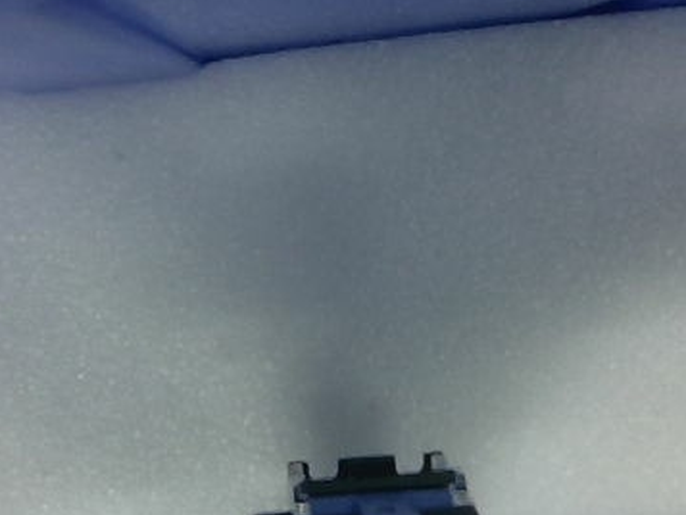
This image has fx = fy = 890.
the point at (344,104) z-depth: 170mm
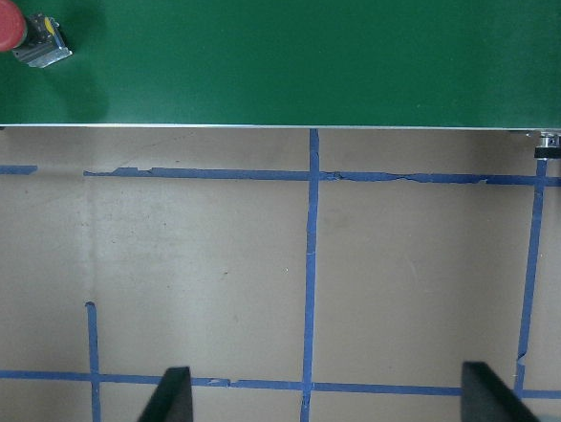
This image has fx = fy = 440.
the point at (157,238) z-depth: 493mm
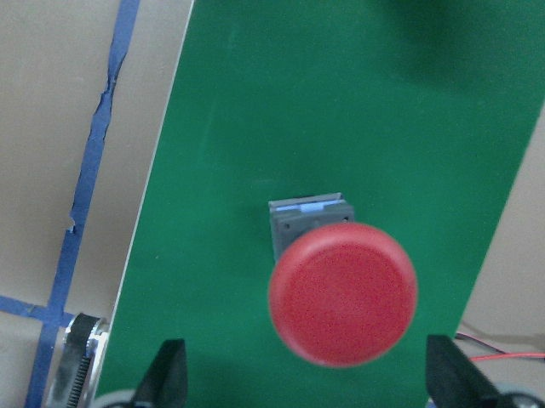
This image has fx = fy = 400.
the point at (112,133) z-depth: 229mm
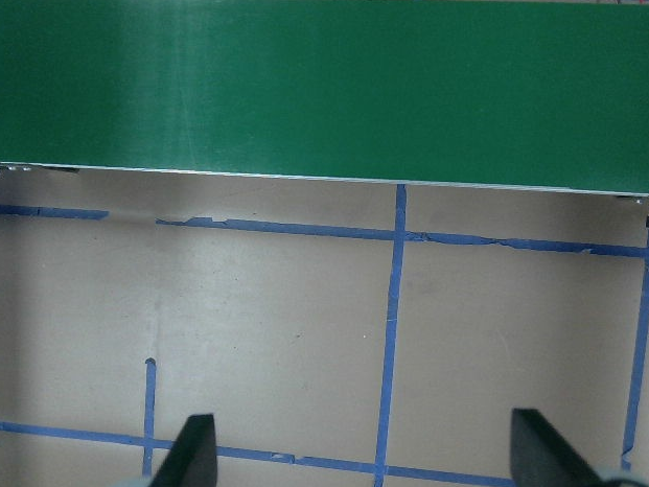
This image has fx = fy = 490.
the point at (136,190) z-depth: 504mm
